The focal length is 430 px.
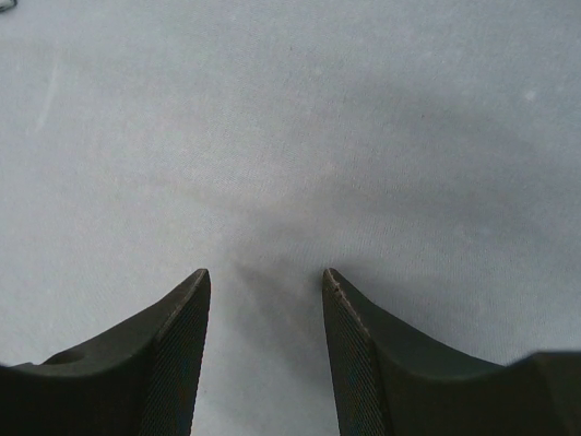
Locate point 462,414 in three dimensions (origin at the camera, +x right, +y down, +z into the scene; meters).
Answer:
(0.019, 0.022, 0.049)

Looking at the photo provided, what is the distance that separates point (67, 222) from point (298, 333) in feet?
0.435

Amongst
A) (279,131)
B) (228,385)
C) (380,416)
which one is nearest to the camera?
(380,416)

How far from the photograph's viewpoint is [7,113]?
223 mm

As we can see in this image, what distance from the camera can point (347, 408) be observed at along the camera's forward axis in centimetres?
10.1

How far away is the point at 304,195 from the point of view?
15.4 centimetres

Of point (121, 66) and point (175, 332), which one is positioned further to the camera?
point (121, 66)

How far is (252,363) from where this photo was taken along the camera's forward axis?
0.558ft

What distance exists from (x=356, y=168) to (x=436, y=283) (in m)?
0.045

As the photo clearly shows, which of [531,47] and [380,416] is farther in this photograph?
[531,47]

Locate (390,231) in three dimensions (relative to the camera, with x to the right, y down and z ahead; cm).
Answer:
(3.2, 0.4, 14.2)

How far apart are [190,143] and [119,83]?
0.156 feet

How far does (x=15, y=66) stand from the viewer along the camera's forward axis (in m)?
0.216

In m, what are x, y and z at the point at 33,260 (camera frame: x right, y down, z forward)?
(-0.141, 0.023, 0.226)

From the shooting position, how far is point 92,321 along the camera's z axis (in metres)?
0.210

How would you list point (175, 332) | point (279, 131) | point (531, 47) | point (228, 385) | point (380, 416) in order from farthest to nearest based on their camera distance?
1. point (228, 385)
2. point (279, 131)
3. point (531, 47)
4. point (175, 332)
5. point (380, 416)

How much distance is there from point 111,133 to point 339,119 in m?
0.107

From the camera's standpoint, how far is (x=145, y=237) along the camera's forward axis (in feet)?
0.617

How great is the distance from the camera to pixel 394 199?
0.460 ft

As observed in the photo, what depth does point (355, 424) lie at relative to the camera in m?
0.092

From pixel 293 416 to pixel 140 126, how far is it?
5.33 inches

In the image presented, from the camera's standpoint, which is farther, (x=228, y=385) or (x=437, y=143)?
(x=228, y=385)

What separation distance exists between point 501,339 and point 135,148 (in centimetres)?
15.7
